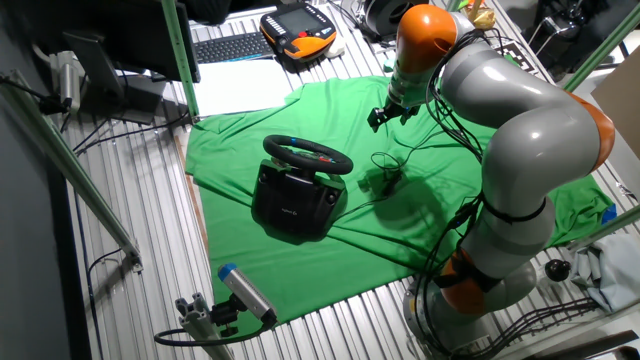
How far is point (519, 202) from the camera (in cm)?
75.2
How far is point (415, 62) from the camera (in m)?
1.012
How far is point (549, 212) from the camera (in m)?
0.804
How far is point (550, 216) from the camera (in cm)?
81.1
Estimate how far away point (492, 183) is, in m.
0.761
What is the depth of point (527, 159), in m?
0.697
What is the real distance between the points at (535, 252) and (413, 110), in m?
0.579
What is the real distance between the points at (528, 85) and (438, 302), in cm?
49.8
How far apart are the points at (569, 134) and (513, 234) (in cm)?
21.6
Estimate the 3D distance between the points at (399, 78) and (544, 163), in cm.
48.9
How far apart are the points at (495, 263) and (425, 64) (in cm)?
45.1
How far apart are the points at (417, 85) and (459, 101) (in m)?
0.251
